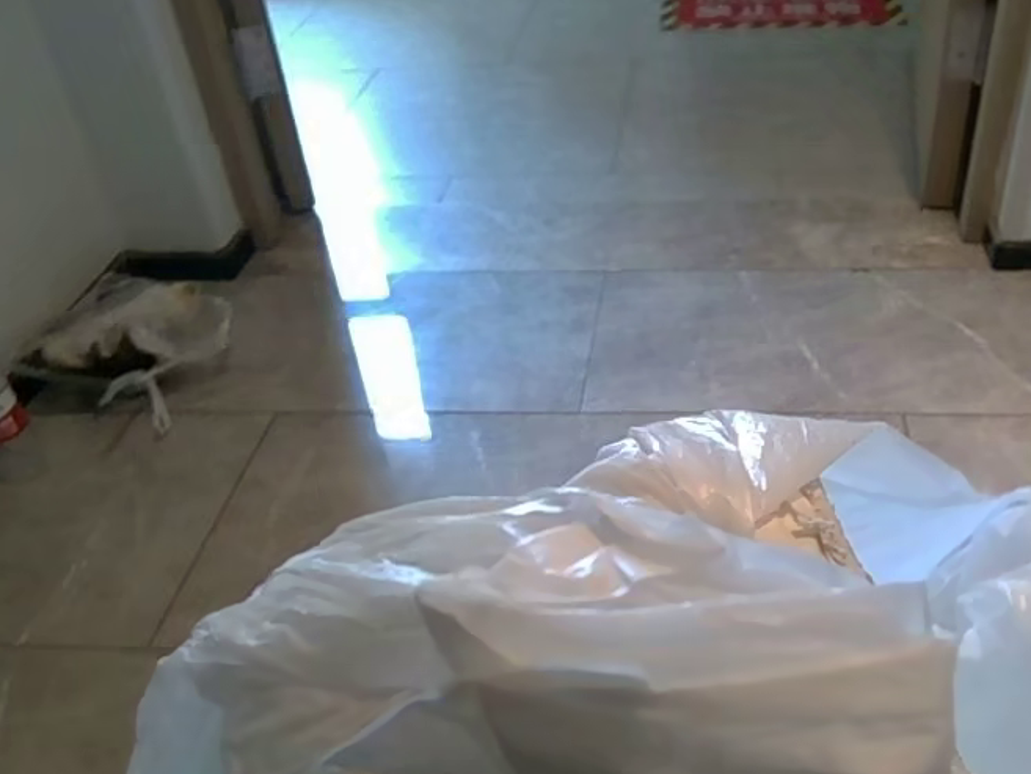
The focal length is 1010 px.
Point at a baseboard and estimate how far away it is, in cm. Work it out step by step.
Position in the image: (240, 251)
Edge pixels: (130, 274), (255, 251)
Size in the image = √((255 − 130)² + (274 − 251)²) = 127 px
Actual size ≈ 20.4 cm
Distance = focal length × actual size ÷ size in the image = 1010 × 20.4 ÷ 127 = 162.2 cm
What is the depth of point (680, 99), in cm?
214.9
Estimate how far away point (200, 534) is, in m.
1.188
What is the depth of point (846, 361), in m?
1.377
